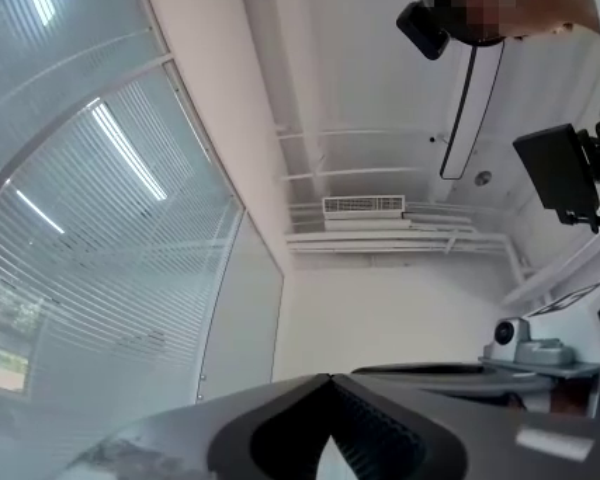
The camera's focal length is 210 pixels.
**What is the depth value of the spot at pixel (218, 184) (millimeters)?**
The camera is separated from the spot at pixel (218, 184) by 1404 millimeters.

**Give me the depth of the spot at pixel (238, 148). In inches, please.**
The distance between the lens and the spot at pixel (238, 148) is 62 inches.

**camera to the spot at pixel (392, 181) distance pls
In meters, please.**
From where the picture was taken, the spot at pixel (392, 181) is about 2.51 meters away.

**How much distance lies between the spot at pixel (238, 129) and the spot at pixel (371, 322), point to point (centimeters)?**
Measured point to point, the spot at pixel (238, 129) and the spot at pixel (371, 322) are 238 centimeters apart.

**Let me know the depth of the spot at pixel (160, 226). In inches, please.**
The distance from the camera to the spot at pixel (160, 226) is 36 inches.

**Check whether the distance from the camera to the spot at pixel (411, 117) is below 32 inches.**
No

